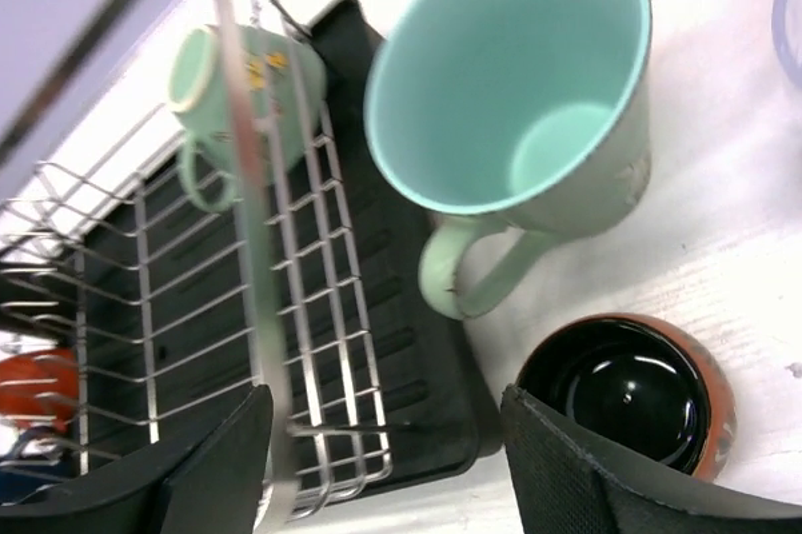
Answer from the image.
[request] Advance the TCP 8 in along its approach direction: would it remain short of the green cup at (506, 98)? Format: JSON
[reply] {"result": false}
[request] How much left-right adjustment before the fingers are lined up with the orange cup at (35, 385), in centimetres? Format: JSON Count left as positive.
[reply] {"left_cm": 28.2}
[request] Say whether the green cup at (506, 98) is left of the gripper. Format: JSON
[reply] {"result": false}
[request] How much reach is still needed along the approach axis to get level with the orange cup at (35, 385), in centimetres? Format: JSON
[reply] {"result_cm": 14.5}
